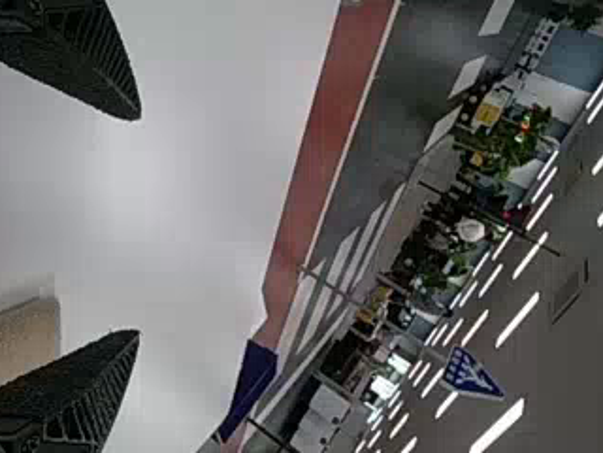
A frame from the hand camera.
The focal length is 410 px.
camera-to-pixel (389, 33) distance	10 feet
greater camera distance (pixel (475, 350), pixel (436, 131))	pixel (475, 350)
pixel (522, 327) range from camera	21 feet
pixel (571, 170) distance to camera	29 feet
